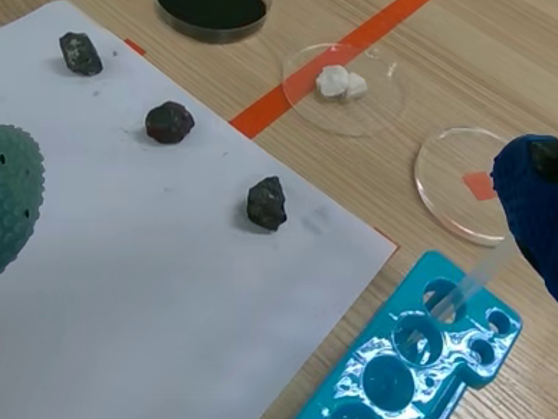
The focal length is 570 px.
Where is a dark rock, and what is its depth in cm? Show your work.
Position in the image: (266, 196)
Edge pixels: (262, 180), (268, 229)
Size in the image = sqrt((268 - 262)^2 + (229 - 180)^2) = 49 px
Real size: about 2.8 cm
Depth = focal length * real size / size in the image = 570 * 2.8 / 49 = 32.6 cm
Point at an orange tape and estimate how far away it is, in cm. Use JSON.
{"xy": [263, 113], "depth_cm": 37.9}
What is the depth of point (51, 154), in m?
0.324
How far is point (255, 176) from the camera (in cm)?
34.4
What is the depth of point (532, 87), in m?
0.452
